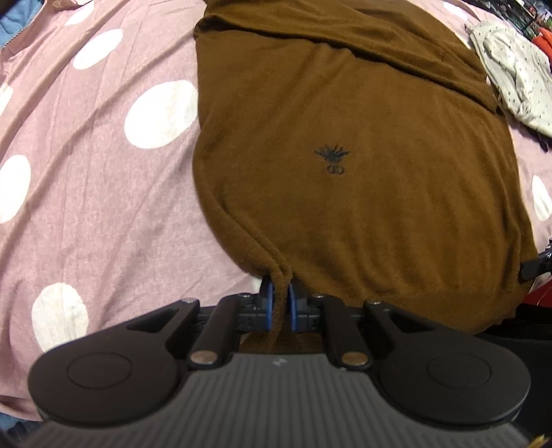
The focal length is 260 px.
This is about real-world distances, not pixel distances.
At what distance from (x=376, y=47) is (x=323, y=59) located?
85 millimetres

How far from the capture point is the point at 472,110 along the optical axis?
0.246 metres

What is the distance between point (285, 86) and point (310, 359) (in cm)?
21.5

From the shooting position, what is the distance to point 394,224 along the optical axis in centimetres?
19.1

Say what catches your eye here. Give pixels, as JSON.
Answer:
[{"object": "pale speckled garment", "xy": [511, 79]}]

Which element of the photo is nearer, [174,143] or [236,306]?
[236,306]

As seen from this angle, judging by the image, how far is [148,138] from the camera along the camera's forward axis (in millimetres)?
186

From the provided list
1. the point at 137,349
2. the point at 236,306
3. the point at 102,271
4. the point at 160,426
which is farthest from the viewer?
the point at 102,271

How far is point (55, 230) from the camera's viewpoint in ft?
0.511

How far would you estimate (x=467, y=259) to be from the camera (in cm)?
19.3

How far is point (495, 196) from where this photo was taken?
0.706 ft

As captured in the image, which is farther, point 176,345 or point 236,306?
point 236,306

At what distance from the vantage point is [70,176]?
16.7cm

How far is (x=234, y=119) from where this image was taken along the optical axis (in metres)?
0.194

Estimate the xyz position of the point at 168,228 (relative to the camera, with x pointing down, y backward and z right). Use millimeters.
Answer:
(5, -172, -76)

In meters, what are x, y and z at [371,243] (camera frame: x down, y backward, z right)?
(0.017, -0.185, 0.071)

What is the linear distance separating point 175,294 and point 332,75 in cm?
23.7

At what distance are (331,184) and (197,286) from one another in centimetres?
12.2
